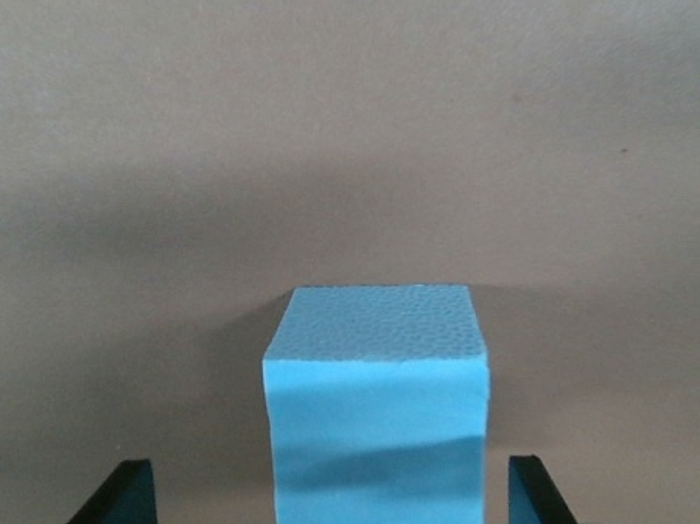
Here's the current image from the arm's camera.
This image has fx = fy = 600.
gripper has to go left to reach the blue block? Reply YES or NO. NO.
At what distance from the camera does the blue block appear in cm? About 14.7 cm.
